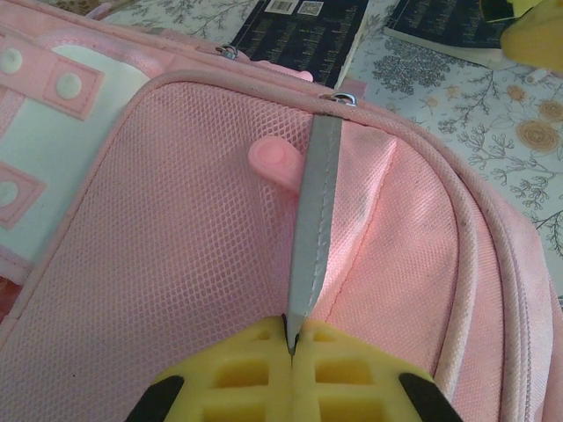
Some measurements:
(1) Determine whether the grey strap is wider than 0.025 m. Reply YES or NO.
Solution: NO
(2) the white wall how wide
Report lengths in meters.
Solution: not in this picture
